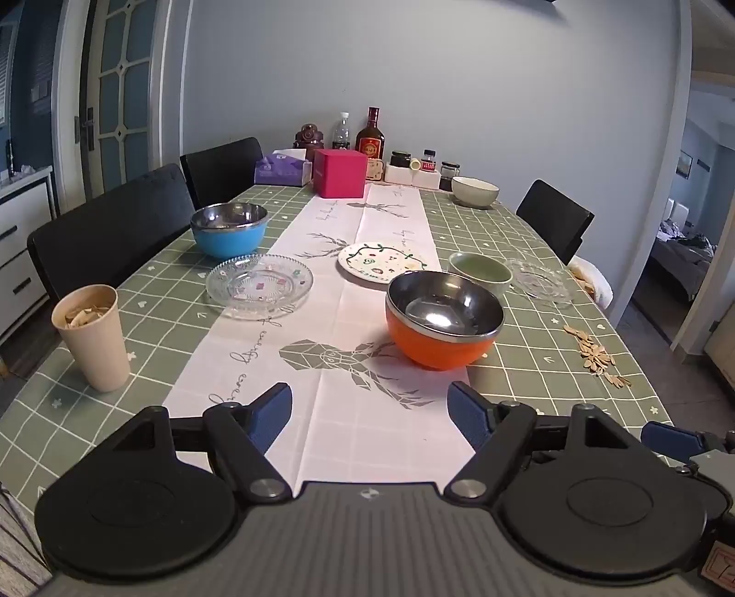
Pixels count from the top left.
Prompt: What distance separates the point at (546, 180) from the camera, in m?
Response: 1.152 m

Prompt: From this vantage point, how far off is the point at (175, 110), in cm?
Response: 105.6 cm

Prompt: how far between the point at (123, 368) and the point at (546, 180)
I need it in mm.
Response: 1405 mm

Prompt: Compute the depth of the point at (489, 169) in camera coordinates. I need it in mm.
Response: 1152 mm

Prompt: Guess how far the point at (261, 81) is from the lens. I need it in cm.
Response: 101.6 cm

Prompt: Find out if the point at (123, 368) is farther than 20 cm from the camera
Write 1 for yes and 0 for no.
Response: 1

